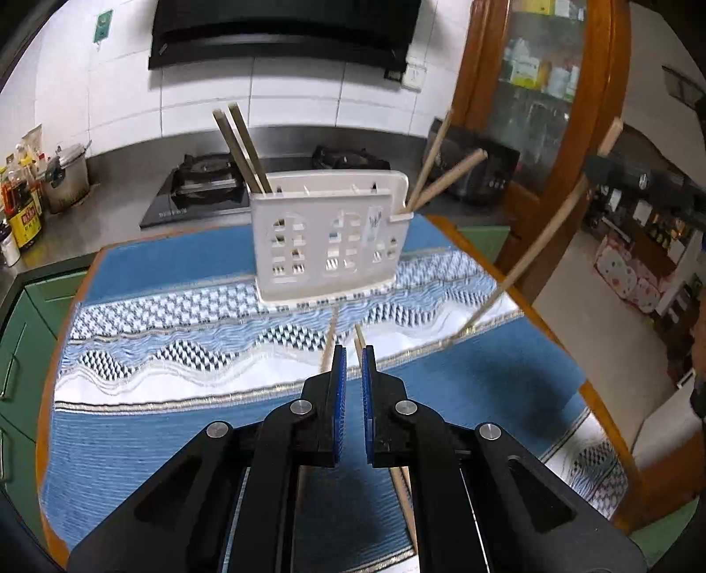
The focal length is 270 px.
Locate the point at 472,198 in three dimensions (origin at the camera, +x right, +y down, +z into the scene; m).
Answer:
(0.374, -0.276, 0.783)

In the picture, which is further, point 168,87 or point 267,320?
point 168,87

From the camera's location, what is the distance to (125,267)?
32.7 cm

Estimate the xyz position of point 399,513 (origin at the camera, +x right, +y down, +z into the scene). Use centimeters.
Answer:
(3.6, 19.0, 16.4)

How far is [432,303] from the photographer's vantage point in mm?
365

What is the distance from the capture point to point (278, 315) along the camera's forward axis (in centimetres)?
31.0

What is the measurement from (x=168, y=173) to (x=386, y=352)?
2.870 ft

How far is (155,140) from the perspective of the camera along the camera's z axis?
2.113ft

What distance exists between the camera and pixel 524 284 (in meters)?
0.898

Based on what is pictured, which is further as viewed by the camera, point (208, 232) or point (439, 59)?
point (439, 59)

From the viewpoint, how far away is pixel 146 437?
16.6 centimetres

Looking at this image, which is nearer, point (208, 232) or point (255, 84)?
point (208, 232)

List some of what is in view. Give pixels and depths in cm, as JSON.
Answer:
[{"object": "blue patterned cloth", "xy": [176, 418], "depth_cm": 19.1}, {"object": "white slotted holder", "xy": [326, 238], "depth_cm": 28.5}]

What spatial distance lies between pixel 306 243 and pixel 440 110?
1099mm

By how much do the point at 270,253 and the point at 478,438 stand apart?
0.846ft

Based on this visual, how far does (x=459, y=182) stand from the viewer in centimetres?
76.4

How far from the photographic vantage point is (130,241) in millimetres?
390

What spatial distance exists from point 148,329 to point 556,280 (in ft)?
9.091
